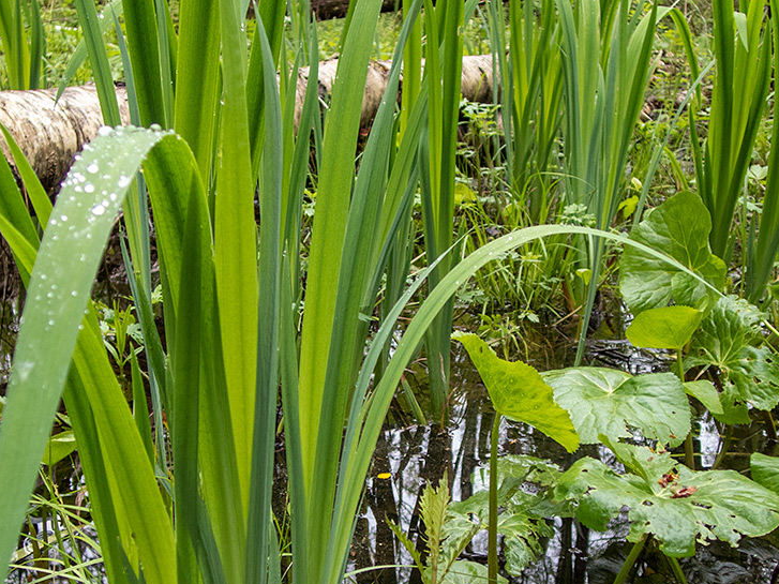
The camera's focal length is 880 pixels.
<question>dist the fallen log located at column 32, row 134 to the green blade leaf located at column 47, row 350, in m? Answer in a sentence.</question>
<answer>The straight-line distance between the fallen log located at column 32, row 134 and the green blade leaf located at column 47, row 350 is 1.478 m.</answer>
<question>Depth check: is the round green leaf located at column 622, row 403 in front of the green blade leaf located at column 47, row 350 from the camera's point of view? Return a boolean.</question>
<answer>False</answer>
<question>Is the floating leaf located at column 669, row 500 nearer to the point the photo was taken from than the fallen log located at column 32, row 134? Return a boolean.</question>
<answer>True</answer>
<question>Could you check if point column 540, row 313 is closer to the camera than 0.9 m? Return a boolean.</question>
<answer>False</answer>
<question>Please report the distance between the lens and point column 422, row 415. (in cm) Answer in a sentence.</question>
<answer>The camera is separated from point column 422, row 415 by 127.4 cm.</answer>
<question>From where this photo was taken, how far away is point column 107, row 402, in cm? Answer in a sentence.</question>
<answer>Measured from the camera, point column 107, row 402 is 52.4 cm away.</answer>
